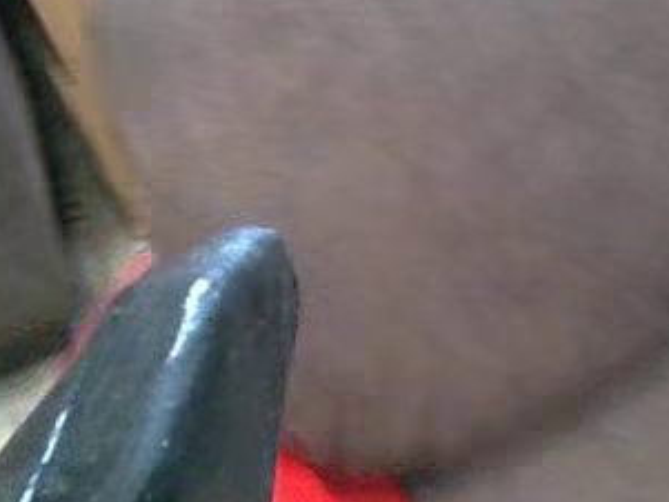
The distance between the lens and point (254, 134) is 11.1 inches.
Taking depth into account, point (485, 205) and point (303, 136) are 2.3 inches apart.
From the look of it, point (485, 205) is 10.4 inches from the camera.
The camera sees point (625, 425) at a depth of 10.9 inches.
The vector from point (61, 74) to point (474, 303) has a length of 33.6 inches.
The z-distance from the camera to point (61, 74) is 40.2 inches.
Along the camera's viewing axis, point (630, 85) is 10.7 inches out.
The depth of point (303, 136) is 10.9 inches.
